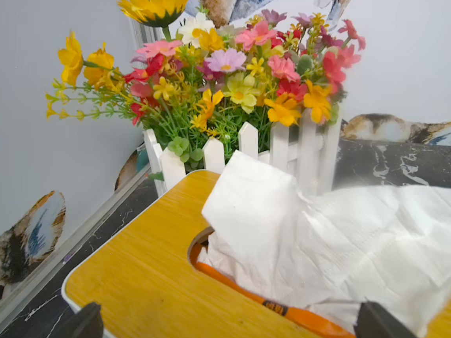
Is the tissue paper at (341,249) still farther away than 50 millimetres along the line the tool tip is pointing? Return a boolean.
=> false
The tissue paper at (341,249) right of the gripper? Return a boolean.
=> true
